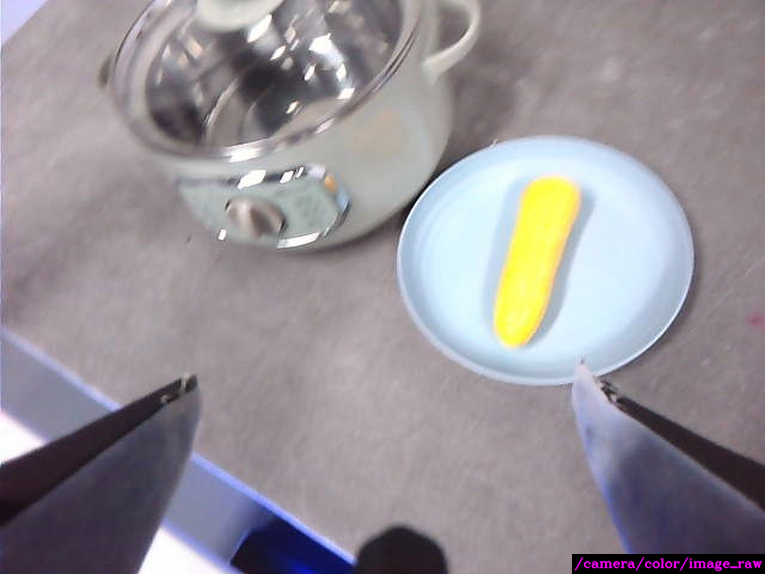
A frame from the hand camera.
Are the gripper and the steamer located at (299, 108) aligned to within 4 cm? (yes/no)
No

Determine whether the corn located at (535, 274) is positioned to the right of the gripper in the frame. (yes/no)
Yes

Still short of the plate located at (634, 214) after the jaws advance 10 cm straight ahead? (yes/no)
Yes

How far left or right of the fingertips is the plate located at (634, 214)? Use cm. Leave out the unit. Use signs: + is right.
+18

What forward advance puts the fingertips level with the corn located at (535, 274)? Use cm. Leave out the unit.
23

